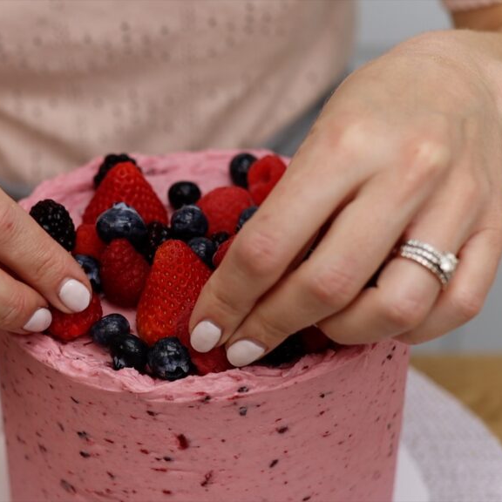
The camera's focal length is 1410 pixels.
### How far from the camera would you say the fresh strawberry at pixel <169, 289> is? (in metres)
approximately 0.544 meters

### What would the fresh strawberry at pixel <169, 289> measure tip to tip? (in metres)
approximately 0.041 meters

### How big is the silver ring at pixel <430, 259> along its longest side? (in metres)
approximately 0.020 meters

